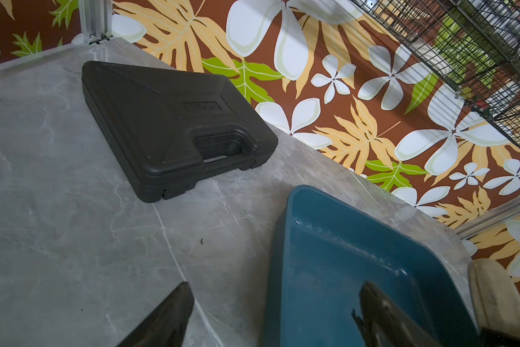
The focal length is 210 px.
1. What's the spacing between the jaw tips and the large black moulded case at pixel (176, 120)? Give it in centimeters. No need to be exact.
25 cm
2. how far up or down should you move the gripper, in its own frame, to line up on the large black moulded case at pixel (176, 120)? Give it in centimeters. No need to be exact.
up by 3 cm
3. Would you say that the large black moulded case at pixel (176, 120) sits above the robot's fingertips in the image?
yes
